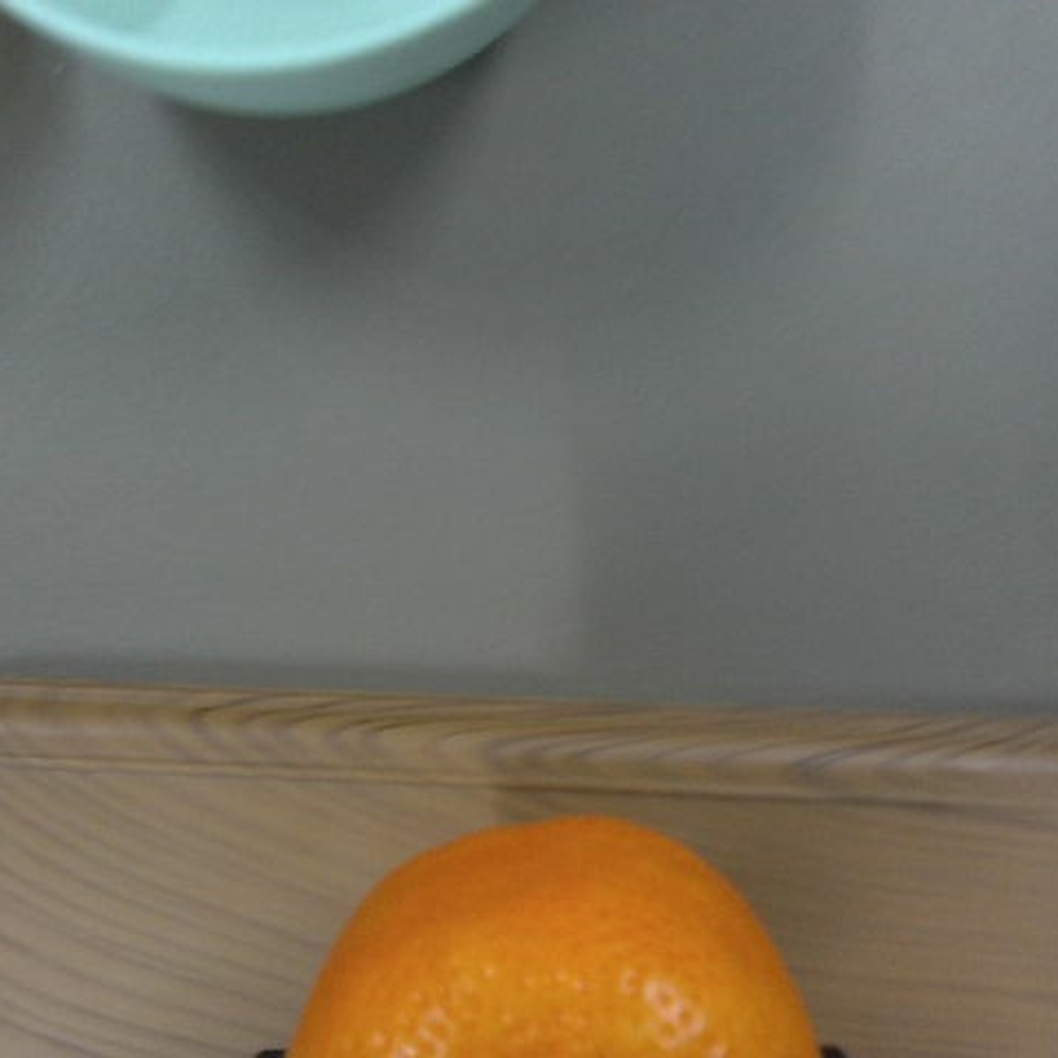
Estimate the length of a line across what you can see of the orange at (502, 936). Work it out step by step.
Physical span ≈ 6.0 cm
Opposite edges: (340, 936), (765, 936)
Apparent span = 765 - 340 = 425 px
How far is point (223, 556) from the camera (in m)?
0.21
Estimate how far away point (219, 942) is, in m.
0.20
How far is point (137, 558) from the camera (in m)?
0.21
